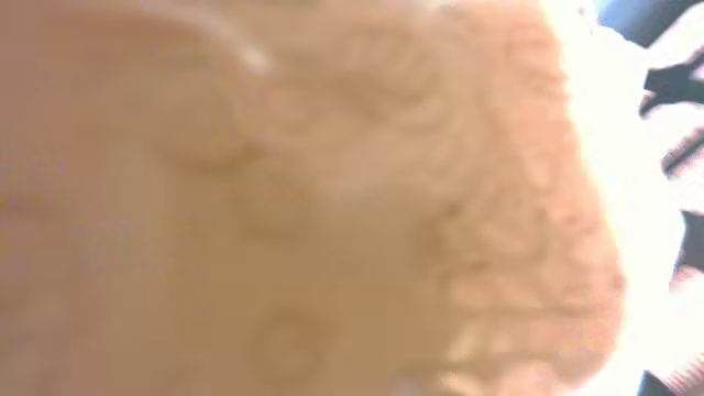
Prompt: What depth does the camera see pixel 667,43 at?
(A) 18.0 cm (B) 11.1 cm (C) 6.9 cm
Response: A

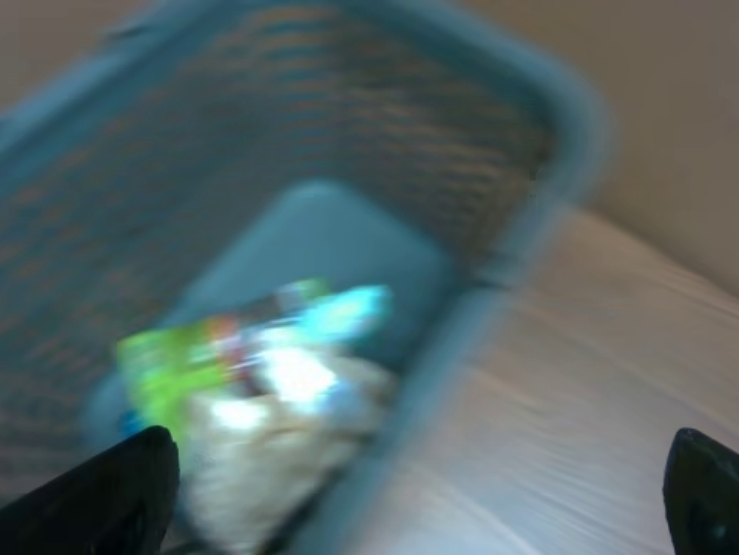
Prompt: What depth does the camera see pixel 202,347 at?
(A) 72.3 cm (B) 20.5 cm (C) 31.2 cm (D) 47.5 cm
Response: D

